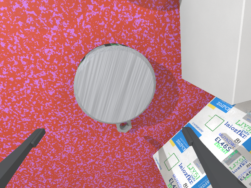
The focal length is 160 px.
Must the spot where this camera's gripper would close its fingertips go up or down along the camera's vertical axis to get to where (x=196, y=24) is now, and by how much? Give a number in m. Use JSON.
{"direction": "up", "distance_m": 0.092}

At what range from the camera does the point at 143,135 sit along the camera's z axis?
232mm

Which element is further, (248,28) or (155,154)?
(155,154)

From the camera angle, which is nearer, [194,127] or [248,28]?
[248,28]

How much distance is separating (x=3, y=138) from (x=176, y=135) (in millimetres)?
229

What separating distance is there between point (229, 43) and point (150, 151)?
0.600 ft

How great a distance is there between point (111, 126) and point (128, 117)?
5.0cm

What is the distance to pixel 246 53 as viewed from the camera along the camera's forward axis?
11.7cm

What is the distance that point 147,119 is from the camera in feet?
0.731

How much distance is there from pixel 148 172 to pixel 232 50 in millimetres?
218

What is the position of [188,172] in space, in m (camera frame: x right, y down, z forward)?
(0.075, 0.094, 0.190)

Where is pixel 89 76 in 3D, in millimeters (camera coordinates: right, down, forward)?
(-33, -16, 150)

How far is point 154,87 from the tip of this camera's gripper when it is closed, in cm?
7.5

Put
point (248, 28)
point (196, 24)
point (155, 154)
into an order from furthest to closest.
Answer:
point (155, 154)
point (196, 24)
point (248, 28)

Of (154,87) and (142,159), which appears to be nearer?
(154,87)

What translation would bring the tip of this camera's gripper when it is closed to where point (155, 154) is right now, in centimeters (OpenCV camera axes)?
(5.5, 6.8, 13.1)

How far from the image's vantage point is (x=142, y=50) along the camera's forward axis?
0.186m

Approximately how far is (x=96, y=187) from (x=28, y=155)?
11.4cm

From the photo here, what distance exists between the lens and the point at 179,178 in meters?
0.193

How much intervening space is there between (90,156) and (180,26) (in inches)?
8.11

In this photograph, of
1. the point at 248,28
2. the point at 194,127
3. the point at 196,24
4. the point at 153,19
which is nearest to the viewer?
the point at 248,28

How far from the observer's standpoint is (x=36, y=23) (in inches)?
6.16

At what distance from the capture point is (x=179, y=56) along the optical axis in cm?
19.7

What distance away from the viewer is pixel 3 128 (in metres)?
0.188

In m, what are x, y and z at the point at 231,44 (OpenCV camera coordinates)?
(0.080, -0.038, 0.119)

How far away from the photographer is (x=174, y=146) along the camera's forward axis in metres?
0.229
